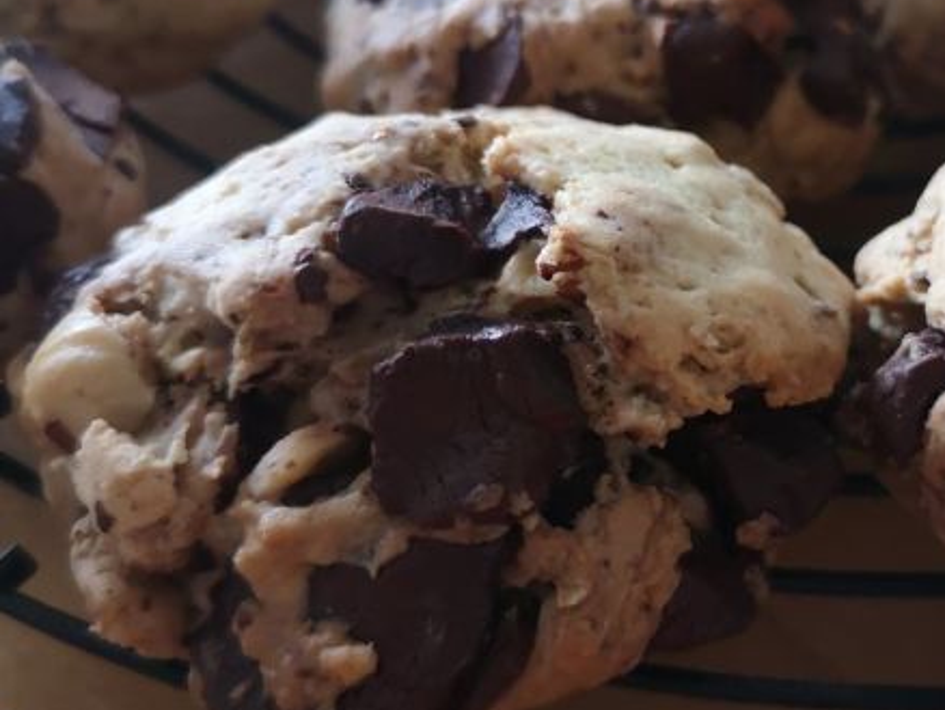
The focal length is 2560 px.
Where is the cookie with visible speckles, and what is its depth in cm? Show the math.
Pixel: (434, 421)
Edge pixels: (72, 525), (848, 311)
Span in pixels = √((848 - 72)² + (525 - 311)²) = 805 px
Real span ≈ 6.6 cm
Distance from the camera = focal length · real span / span in pixels = 2560 · 6.6 / 805 = 21.0 cm
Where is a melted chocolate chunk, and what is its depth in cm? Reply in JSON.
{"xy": [404, 680], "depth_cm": 20.2}
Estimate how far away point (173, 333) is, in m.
0.216
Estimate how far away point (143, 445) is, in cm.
21.1
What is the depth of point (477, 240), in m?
0.212
